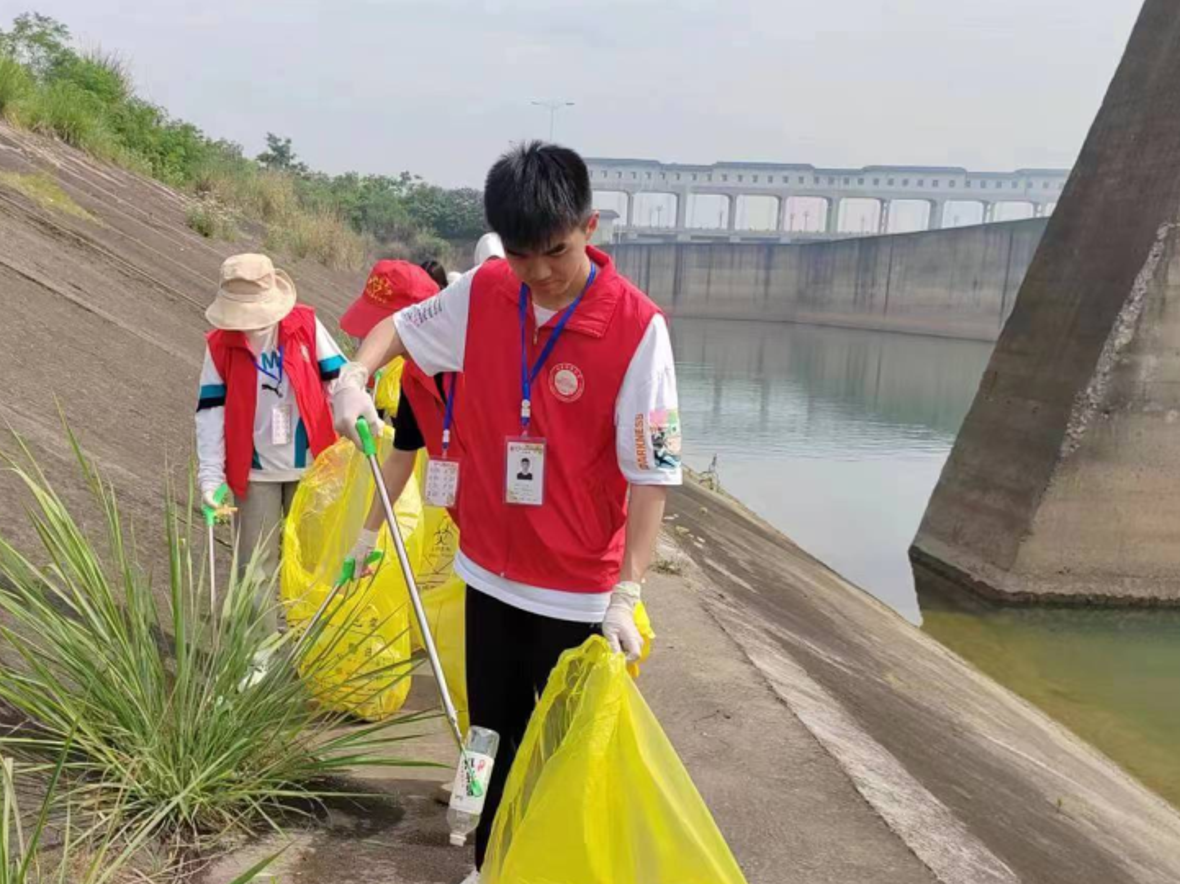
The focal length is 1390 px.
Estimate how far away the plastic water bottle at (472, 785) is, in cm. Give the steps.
Edges: (485, 728), (454, 845)
True span ≈ 26.3 cm
Span in the image = √((485 − 454)² + (845 − 728)²) = 121 px
Distance = focal length × true span / span in the image = 1390 × 26.3 / 121 = 302.1 cm
